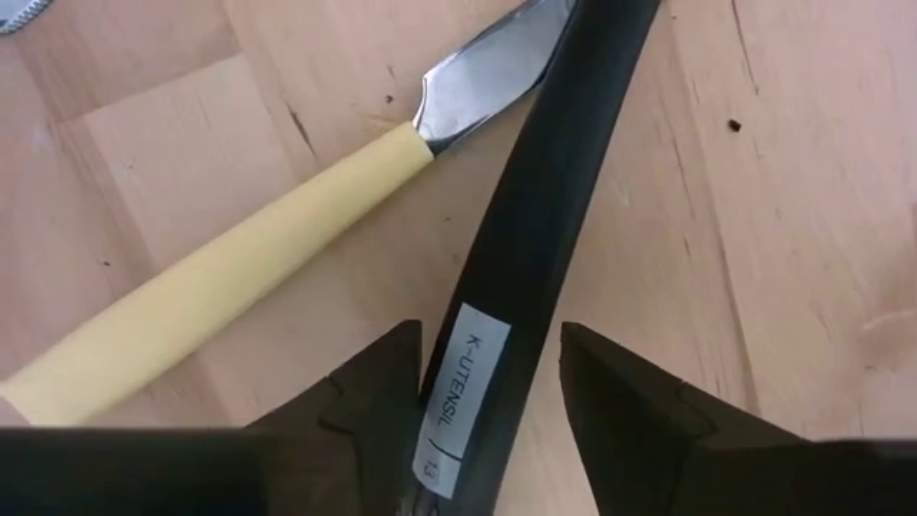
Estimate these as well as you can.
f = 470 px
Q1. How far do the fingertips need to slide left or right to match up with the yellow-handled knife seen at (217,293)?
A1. 0.063 meters left

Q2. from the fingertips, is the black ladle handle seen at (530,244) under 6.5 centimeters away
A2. Yes

